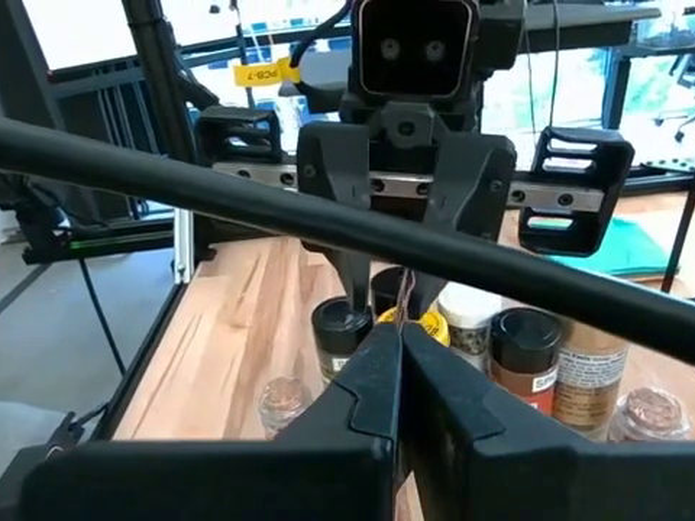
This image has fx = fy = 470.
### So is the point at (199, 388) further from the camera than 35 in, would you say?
Nope.

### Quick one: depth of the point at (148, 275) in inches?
80.0 in.

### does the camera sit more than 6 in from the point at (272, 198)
Nope.

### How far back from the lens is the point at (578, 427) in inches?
13.3 in.

